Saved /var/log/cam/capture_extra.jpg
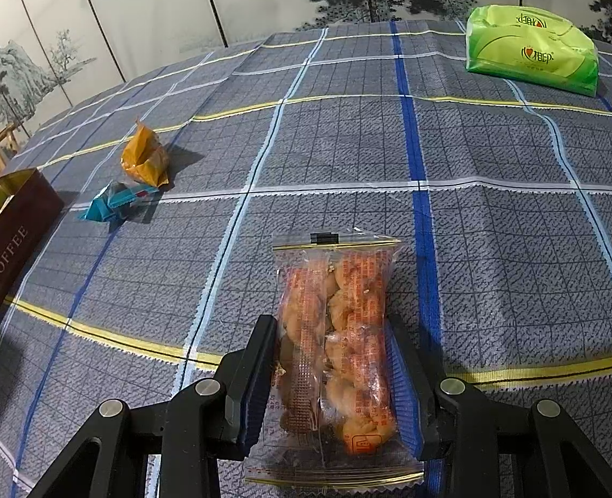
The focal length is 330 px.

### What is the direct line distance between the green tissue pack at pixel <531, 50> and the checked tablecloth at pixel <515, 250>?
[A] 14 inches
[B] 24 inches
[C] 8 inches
C

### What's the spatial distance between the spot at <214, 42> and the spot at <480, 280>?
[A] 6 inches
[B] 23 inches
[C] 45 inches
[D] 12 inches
C

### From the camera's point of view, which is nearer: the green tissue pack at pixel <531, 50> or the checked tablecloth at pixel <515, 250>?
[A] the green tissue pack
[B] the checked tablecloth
B

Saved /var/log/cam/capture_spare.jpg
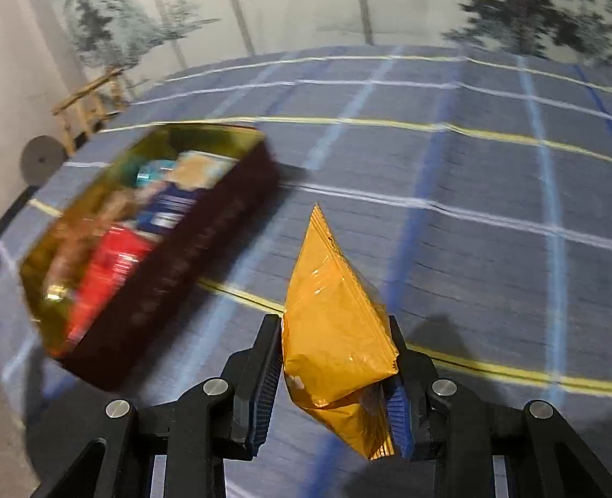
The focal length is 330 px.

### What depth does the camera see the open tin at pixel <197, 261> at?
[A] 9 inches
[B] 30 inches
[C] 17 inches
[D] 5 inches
A

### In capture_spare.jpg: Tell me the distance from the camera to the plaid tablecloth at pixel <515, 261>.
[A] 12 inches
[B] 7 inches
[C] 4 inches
B

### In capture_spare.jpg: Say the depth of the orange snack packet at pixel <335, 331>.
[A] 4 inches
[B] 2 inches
A

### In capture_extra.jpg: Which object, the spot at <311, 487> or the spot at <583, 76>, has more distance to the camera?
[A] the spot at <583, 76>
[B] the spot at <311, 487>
A

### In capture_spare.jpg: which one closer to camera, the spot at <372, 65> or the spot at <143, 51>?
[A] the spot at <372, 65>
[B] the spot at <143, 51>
A

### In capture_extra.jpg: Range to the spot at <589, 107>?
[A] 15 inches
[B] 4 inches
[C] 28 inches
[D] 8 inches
D

